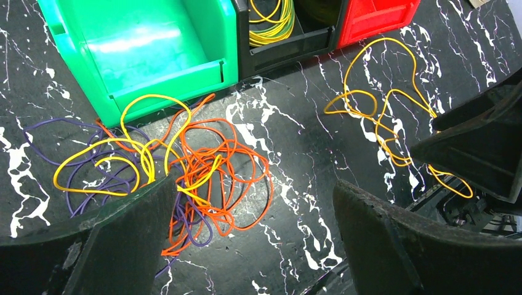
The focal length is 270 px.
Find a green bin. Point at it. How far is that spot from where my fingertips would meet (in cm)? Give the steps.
Where the fingertips would meet: at (251, 181), depth ≈ 14.9 cm
Green bin: at (140, 48), depth ≈ 24.9 cm
Forward = object depth - fingertip depth = 24.9 - 14.9 = 10.0 cm
Right of the fingertips ≈ -10.6 cm
Down from the fingertips ≈ -11.3 cm
Total distance = sqrt(forward^2 + right^2 + down^2) = sqrt(10.0^2 + (-10.6)^2 + (-11.3)^2) = 18.4 cm
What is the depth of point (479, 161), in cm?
19.6
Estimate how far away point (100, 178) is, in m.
0.232
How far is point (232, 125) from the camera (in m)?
0.275
